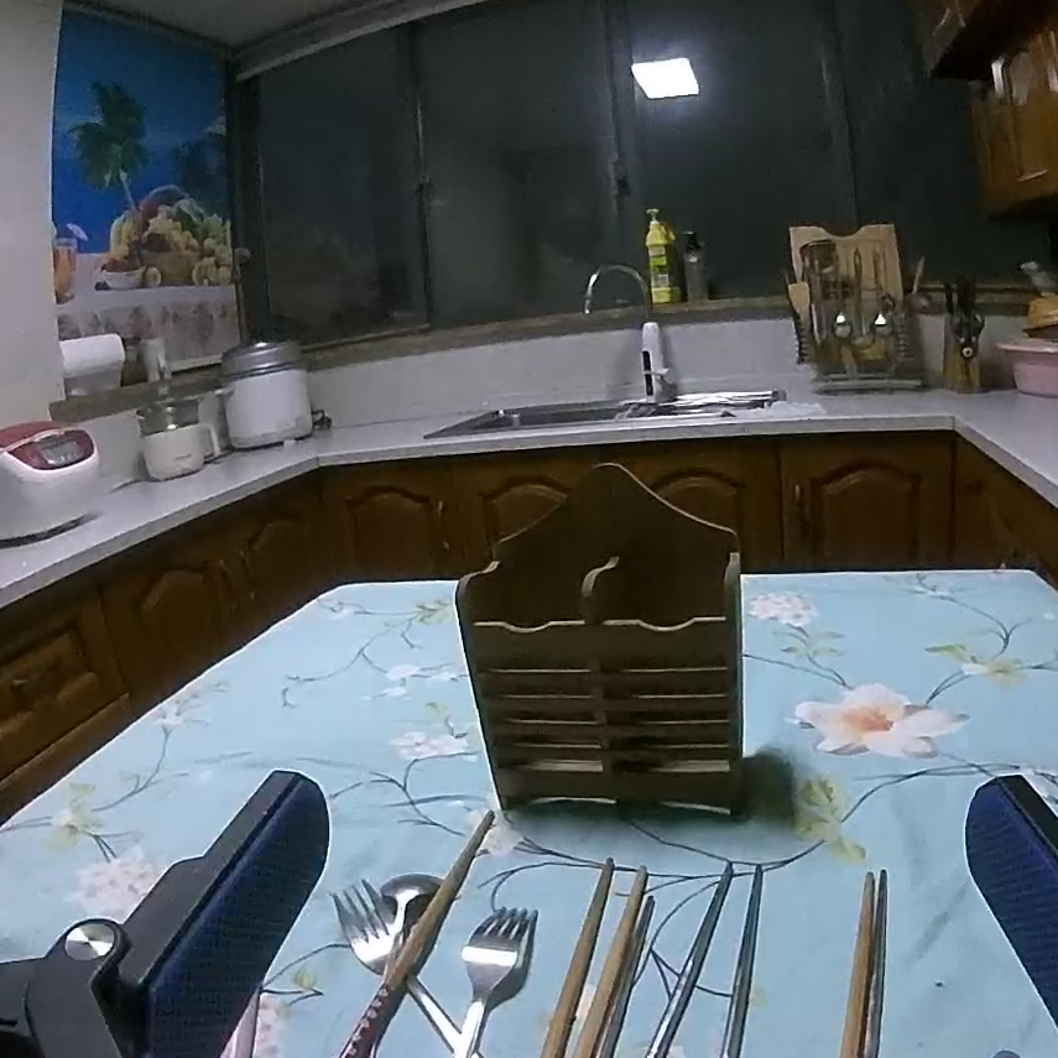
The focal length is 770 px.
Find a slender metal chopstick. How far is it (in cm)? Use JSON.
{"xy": [749, 939], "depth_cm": 30.7}
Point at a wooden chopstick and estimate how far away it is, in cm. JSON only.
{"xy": [426, 928], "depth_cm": 32.3}
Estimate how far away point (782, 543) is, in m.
1.620
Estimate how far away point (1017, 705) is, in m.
0.461
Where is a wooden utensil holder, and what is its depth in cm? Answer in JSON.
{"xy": [598, 621], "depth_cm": 38.2}
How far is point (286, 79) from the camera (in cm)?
210.0
